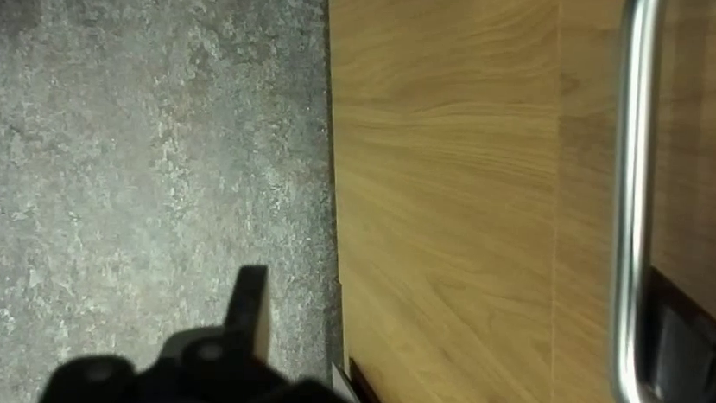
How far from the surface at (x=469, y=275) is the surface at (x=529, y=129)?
About 0.130 m.
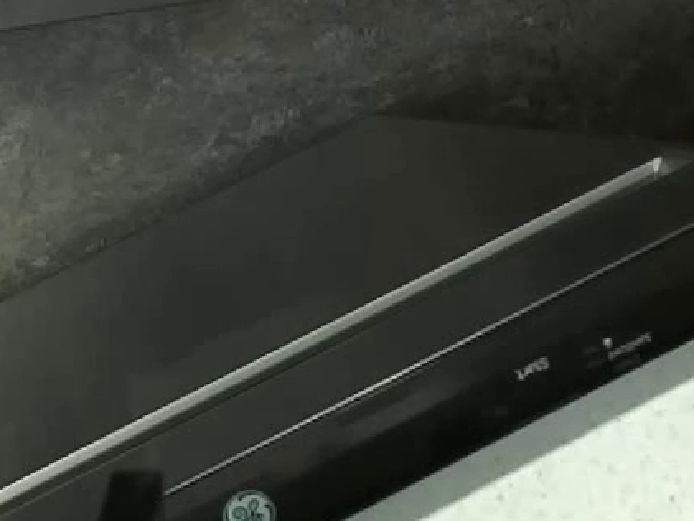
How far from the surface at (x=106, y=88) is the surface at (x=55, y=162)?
About 0.093 m.
